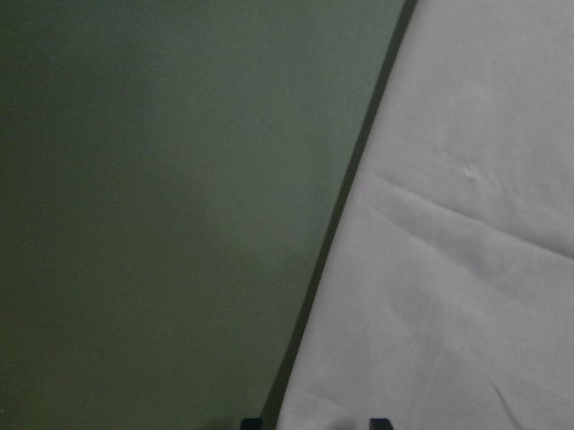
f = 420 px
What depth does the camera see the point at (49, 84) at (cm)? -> 15.8 cm
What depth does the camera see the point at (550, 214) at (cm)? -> 18.3 cm
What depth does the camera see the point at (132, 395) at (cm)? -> 15.6 cm
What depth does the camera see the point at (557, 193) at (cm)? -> 18.4 cm
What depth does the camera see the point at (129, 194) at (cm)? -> 16.0 cm
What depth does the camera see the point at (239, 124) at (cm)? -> 16.7 cm
